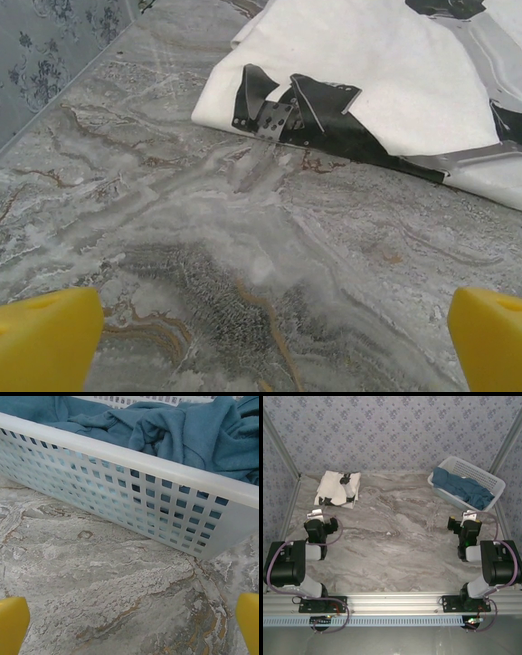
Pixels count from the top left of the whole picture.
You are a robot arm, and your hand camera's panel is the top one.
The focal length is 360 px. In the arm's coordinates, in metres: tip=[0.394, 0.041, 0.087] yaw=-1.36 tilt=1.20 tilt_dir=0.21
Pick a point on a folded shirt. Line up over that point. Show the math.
Folded shirt: pixel (400, 75)
Where the gripper would land: (271, 378)
Offset right in the image ≈ 0.079 m
Offset up in the image ≈ 0.159 m
Image right, in the arm's axes = (cos(yaw), sin(yaw)) = (cos(-1.36), sin(-1.36)) = (0.209, -0.978)
Image up, in the arm's axes = (-sin(yaw), cos(yaw)) = (0.978, 0.209)
Move = offset right * image right + offset up * image up = 0.079 * (0.209, -0.978) + 0.159 * (0.978, 0.209) = (0.172, -0.044) m
New position = tip + move = (0.394, 0.041) + (0.172, -0.044) = (0.566, -0.003) m
Distance to move = sqrt(0.172^2 + (-0.044)^2) = 0.178 m
Lined up already (within 0.02 m)? 0.178 >= 0.02, so no
